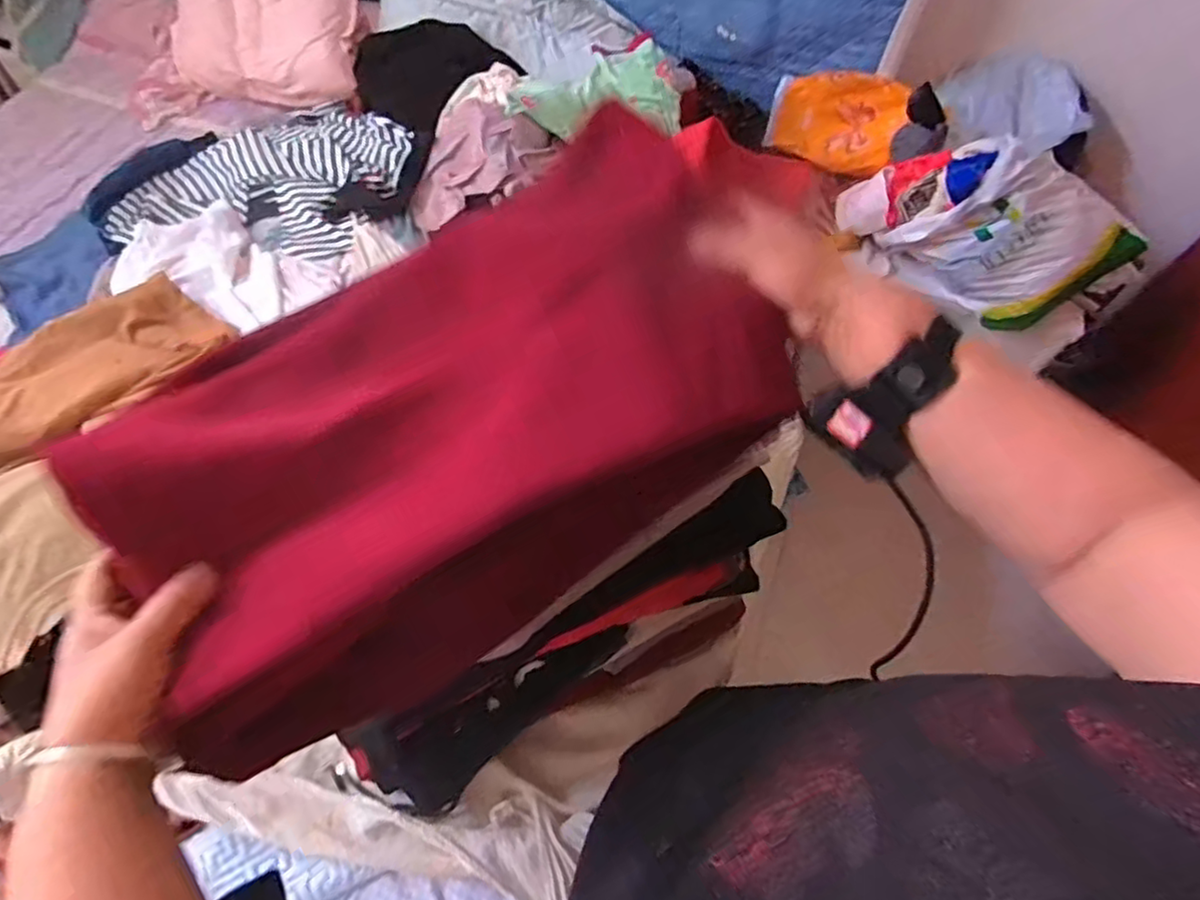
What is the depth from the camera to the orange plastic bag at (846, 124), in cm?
128.4
